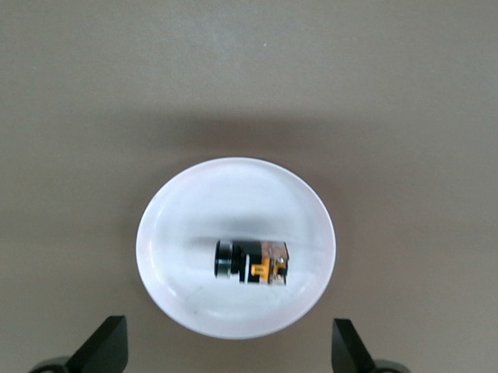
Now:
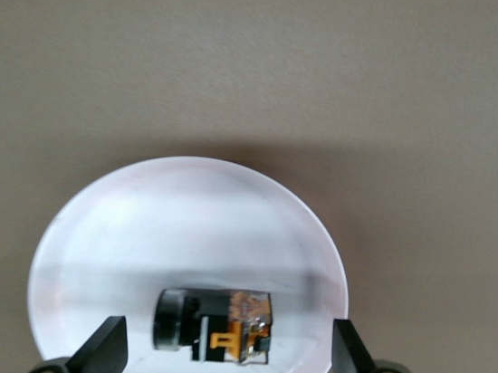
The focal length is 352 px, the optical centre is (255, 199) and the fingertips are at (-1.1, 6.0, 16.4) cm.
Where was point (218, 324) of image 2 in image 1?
[256, 259]
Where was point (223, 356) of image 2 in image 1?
[258, 279]
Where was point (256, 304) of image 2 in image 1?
[277, 249]
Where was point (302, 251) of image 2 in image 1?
[306, 215]
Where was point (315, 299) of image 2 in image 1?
[314, 246]
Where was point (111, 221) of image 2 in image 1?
[183, 196]
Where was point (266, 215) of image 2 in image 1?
[283, 192]
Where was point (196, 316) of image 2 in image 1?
[241, 255]
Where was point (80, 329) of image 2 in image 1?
[164, 267]
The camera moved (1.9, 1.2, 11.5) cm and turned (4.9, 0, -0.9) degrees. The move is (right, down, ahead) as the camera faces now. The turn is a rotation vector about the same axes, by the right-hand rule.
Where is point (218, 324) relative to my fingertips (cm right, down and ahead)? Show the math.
Match in image 1: (256, 259)
Lens distortion: small
Corrected for the turn = (256, 259) rotated by (-4.9, 0, 0.9) degrees = (255, 291)
Disparity in x = 255 - 218 = 37 px
Pixels from centre = 255 - 255 = 0 px
Depth = (focal length * move right - pixels from centre * move ahead) / disparity = (352 * 1.9 - 0 * 11.5) / 37 = (668.8 - 0) / 37 = 668.8 / 37 = 18.1 cm
Right of the camera = (x - centre x) * depth / focal length = (218 - 255) * 18.1 / 352 = -1.9 cm
Down from the camera = (y - centre y) * depth / focal length = (324 - 199) * 18.1 / 352 = 6.4 cm
Offset = (right, down, depth) - fingertips = (-1.9, 6.4, 18.1) - (-1.1, 6.0, 16.4) = (-0.8, 0.4, 1.7) cm
Is that point where the fingertips would close? no
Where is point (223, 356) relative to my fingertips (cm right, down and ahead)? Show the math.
Match in image 1: (258, 279)
Lens distortion: small
Corrected for the turn = (258, 279) rotated by (-4.9, 0, 0.9) degrees = (257, 311)
Disparity in y = 311 - 356 = -45 px
Pixels from centre = 311 - 199 = 112 px
Depth = (focal length * move down - pixels from centre * move ahead) / disparity = (352 * 1.2 - 112 * 11.5) / (-45) = (422.4 - 1288) / (-45) = -865.6 / (-45) = 19.2 cm
Right of the camera = (x - centre x) * depth / focal length = (223 - 255) * 19.2 / 352 = -1.7 cm
Down from the camera = (y - centre y) * depth / focal length = (356 - 199) * 19.2 / 352 = 8.6 cm
Offset = (right, down, depth) - fingertips = (-1.7, 8.6, 19.2) - (-1.1, 6.0, 16.4) = (-0.6, 2.6, 2.8) cm
Is that point where the fingertips would close? no
